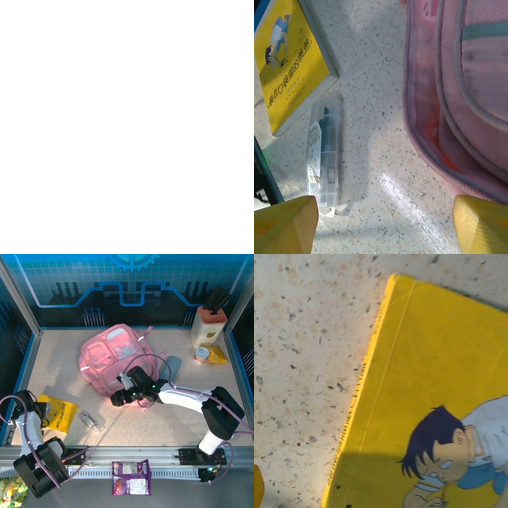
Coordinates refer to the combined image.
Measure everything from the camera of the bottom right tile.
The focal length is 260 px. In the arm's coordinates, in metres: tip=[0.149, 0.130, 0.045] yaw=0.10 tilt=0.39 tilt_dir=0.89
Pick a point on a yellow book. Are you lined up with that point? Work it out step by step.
Yellow book: pixel (454, 392)
Where the gripper would land: (375, 449)
Offset right in the picture ~ 0.038 m
Offset up in the picture ~ 0.024 m
Picture right, in the arm's axes = (cos(yaw), sin(yaw)) = (cos(0.10), sin(0.10)) = (0.995, 0.100)
Picture up, in the arm's axes = (-sin(yaw), cos(yaw)) = (-0.100, 0.995)
Move = offset right * picture right + offset up * picture up = 0.038 * (0.995, 0.100) + 0.024 * (-0.100, 0.995) = (0.035, 0.028) m
Target = tip + move = (0.149, 0.130) + (0.035, 0.028) = (0.184, 0.158) m
Length of the move = sqrt(0.035**2 + 0.028**2) = 0.045 m
Lined up (within 0.02 m)? 0.045 >= 0.02, so no
